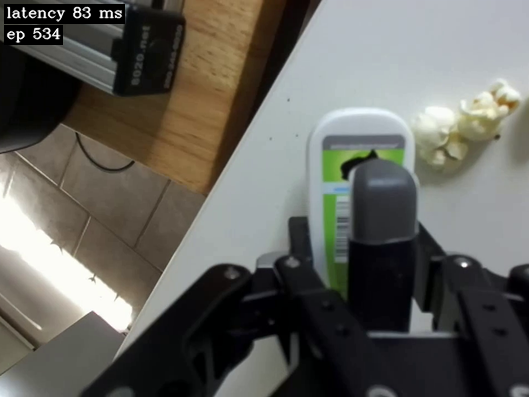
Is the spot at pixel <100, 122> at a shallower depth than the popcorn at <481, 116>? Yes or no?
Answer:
No
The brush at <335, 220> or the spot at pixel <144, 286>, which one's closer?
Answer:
The brush at <335, 220>
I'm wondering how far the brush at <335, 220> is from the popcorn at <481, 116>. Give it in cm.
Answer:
6.8 centimetres
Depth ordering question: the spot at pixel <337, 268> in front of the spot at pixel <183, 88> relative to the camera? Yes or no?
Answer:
Yes
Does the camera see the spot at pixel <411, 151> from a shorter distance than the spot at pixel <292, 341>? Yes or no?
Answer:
No
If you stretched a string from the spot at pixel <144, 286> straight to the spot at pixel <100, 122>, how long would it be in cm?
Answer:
118.6 centimetres
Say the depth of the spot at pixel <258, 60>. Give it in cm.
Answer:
20.0 centimetres
